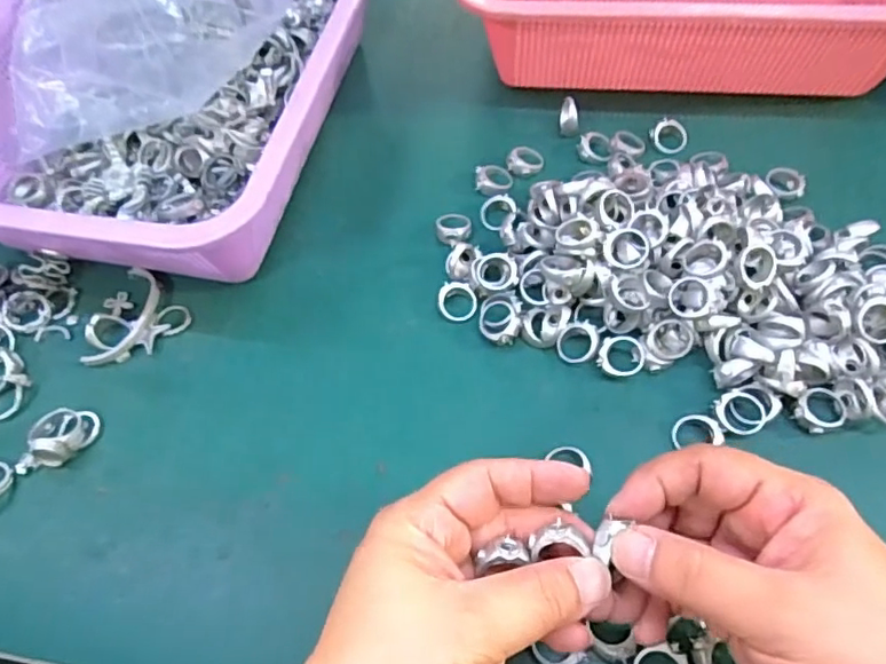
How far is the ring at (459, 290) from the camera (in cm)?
35.7
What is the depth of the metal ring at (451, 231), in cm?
38.4
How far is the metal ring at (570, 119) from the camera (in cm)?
42.3
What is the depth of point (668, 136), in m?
0.41
